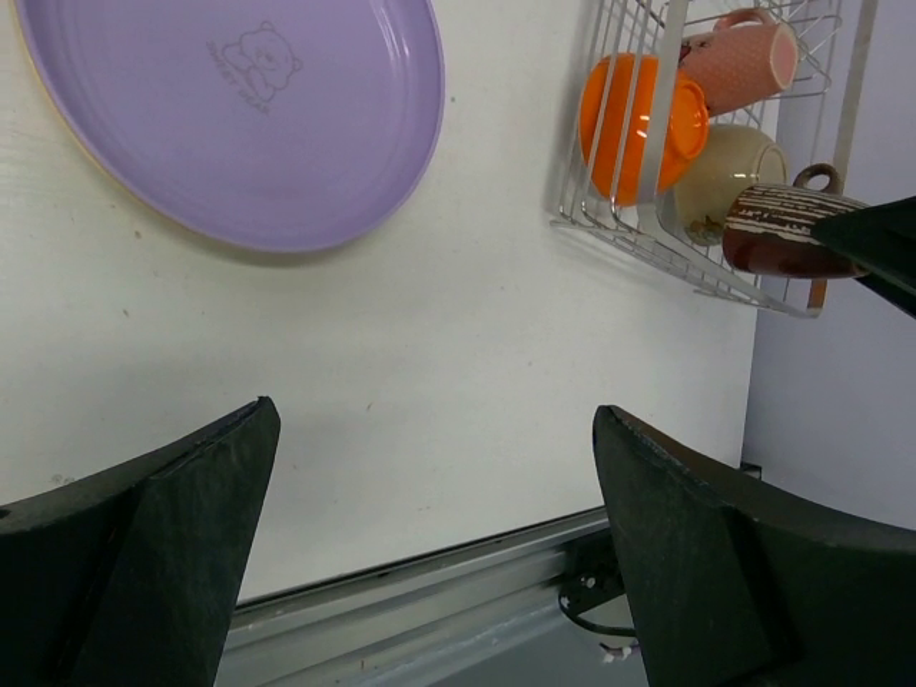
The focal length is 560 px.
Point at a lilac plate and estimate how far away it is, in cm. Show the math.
Location: (272, 122)
Edge pixels: (70, 125), (438, 125)
Apparent size = 438 - 70 = 368 px
Physical size ≈ 18.3 cm
Distance = focal length · physical size / apparent size = 560 · 18.3 / 368 = 27.8 cm
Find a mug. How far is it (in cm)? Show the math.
Location: (767, 239)
Edge pixels: (794, 183), (794, 276)
Apparent size = 276 - 183 = 93 px
Physical size ≈ 6.8 cm
Distance = focal length · physical size / apparent size = 560 · 6.8 / 93 = 40.9 cm
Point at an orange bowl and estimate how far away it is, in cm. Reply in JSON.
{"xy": [689, 125], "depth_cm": 41.0}
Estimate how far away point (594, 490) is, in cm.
52.3
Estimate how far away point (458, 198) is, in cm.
38.9
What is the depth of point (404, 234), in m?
0.365
